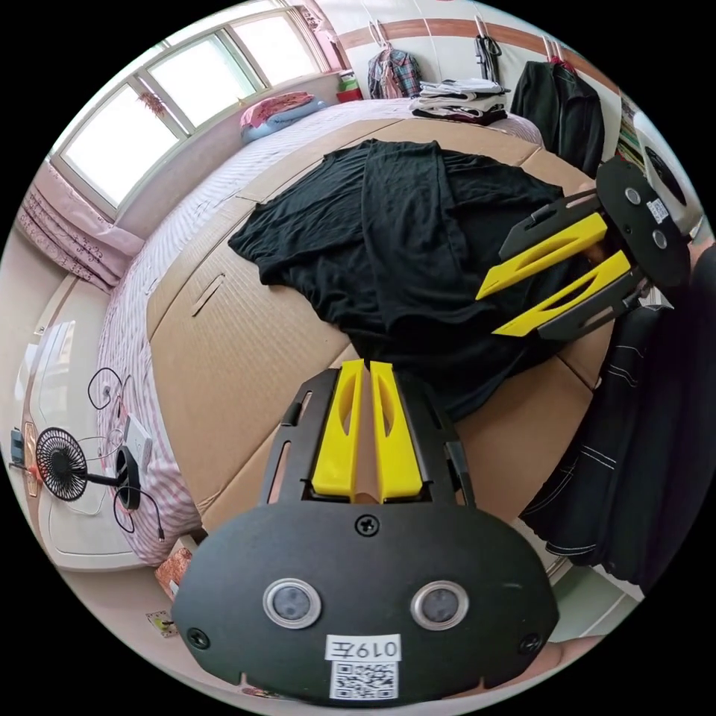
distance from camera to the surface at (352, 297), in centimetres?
24.4 centimetres
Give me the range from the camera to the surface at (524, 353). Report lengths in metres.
0.180 metres
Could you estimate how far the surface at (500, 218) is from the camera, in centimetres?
22.9 centimetres
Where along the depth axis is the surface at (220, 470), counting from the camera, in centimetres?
24.0 centimetres
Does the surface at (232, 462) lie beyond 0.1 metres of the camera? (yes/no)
Yes
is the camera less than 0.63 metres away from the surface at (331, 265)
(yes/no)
Yes
